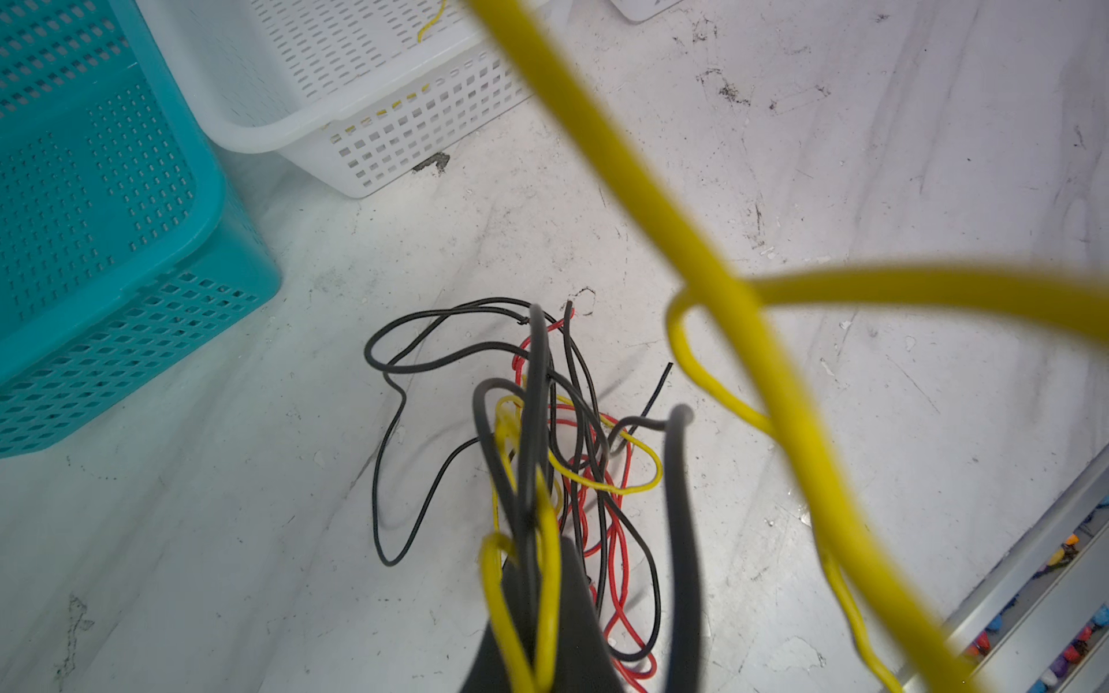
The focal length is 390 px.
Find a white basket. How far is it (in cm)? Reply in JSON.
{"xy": [313, 80], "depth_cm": 34.0}
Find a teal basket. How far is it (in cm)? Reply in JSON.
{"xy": [136, 263], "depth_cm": 18.3}
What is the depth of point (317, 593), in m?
0.236
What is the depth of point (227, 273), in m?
0.237
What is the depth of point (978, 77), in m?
0.315
